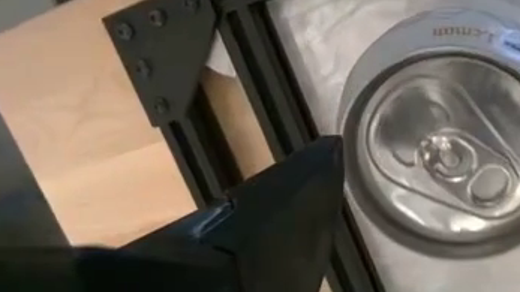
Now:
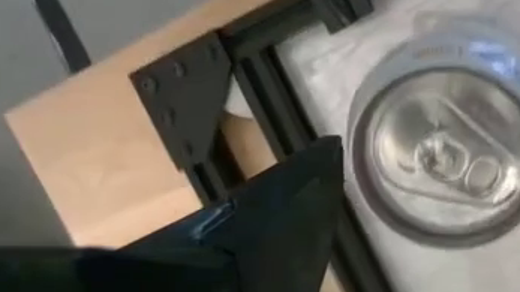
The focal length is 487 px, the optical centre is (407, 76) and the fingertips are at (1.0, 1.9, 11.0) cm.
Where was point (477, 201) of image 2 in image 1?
[481, 211]
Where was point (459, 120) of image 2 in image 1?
[471, 115]
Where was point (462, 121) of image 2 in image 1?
[474, 116]
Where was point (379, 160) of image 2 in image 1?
[374, 150]
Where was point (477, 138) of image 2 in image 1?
[489, 137]
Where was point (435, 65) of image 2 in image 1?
[450, 48]
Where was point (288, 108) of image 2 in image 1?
[276, 70]
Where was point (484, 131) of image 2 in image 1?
[498, 129]
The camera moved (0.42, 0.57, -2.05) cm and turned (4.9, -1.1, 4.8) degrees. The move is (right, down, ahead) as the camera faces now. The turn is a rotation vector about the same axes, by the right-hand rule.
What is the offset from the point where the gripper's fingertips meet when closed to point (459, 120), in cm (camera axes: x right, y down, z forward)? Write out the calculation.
Match in image 1: (471, 115)
Lens distortion: small
With the camera's turn undone = (471, 115) rotated by (-4.9, 1.1, -4.8) degrees = (486, 151)
Shift in y = 151 - 120 = 31 px
Pixels from centre = 151 - 76 = 75 px
Depth = (focal length × move down - pixels from centre × move ahead) / shift = (487 × 0.57 - 75 × (-2.05)) / 31 = (277.59 - (-153.75)) / 31 = 431.34 / 31 = 13.9 cm
Right of the camera = (x - centre x) × depth / focal length = (459 - 407) × 13.9 / 487 = 1.5 cm
Down from the camera = (y - centre y) × depth / focal length = (120 - 76) × 13.9 / 487 = 1.3 cm
From the fingertips = (right, down, depth) - fingertips = (1.5, 1.3, 13.9) - (1.0, 1.9, 11.0) = (0.5, -0.6, 2.9) cm
If I closed now, would that point be between the fingertips? no
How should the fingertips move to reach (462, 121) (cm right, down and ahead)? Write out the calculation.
Match in image 1: (474, 116)
Lens distortion: small
With the camera's turn undone = (474, 116) rotated by (-4.9, 1.1, -4.8) degrees = (489, 152)
Shift in y = 152 - 121 = 31 px
Pixels from centre = 152 - 76 = 76 px
Depth = (focal length × move down - pixels from centre × move ahead) / shift = (487 × 0.57 - 76 × (-2.05)) / 31 = (277.59 - (-155.8)) / 31 = 433.39 / 31 = 14.0 cm
Right of the camera = (x - centre x) × depth / focal length = (462 - 407) × 14.0 / 487 = 1.6 cm
Down from the camera = (y - centre y) × depth / focal length = (121 - 76) × 14.0 / 487 = 1.3 cm
From the fingertips = (right, down, depth) - fingertips = (1.6, 1.3, 14.0) - (1.0, 1.9, 11.0) = (0.6, -0.6, 3.0) cm
If I closed now, would that point be between the fingertips? no
